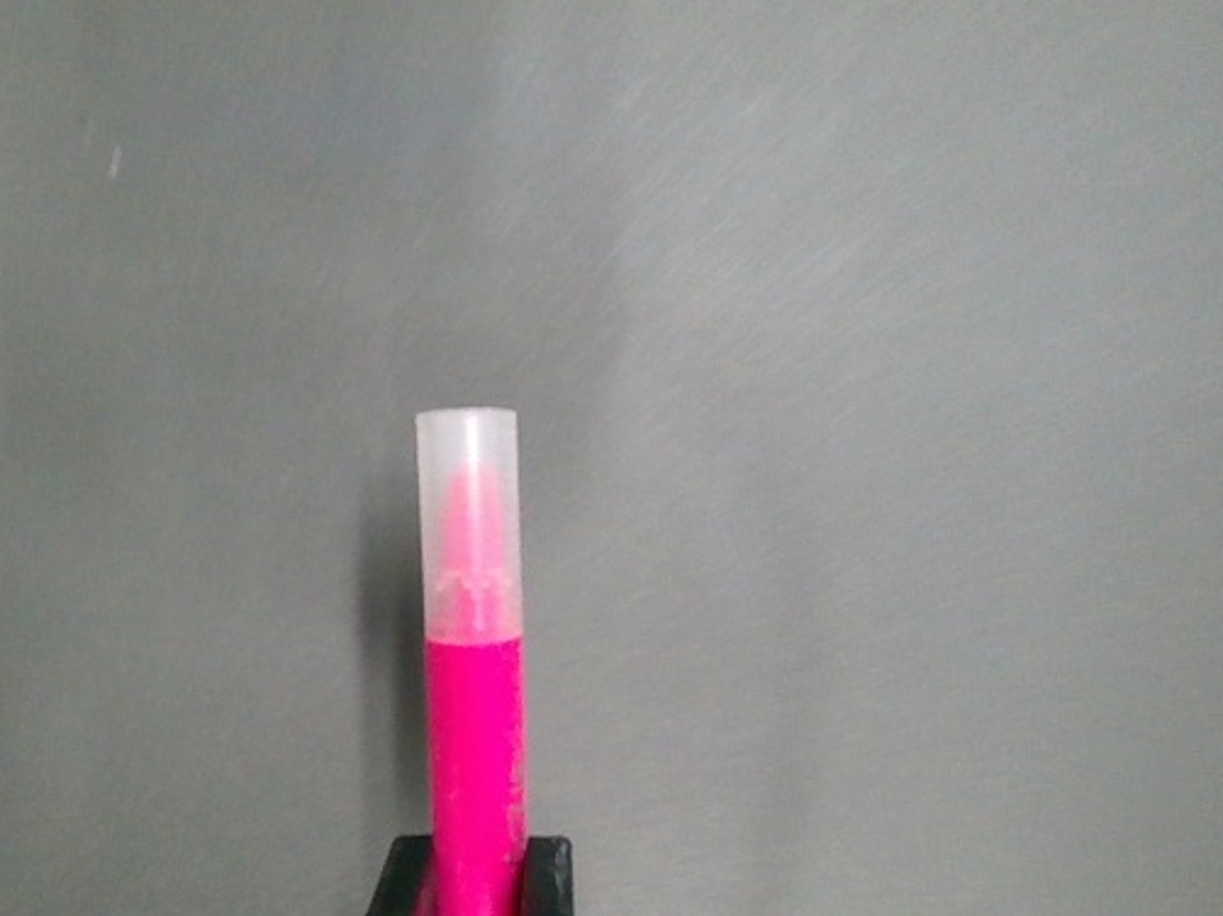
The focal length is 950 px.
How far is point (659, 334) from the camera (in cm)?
21.8
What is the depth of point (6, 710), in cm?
21.8
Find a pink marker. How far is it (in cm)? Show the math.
Pixel: (468, 464)
Edge pixels: (431, 782), (521, 779)
Span in the image = √((521 − 431)² + (782 − 779)²) = 90 px
Actual span ≈ 1.4 cm
Depth = focal length × actual span / span in the image = 950 × 1.4 / 90 = 14.8 cm
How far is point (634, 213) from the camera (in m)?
0.215
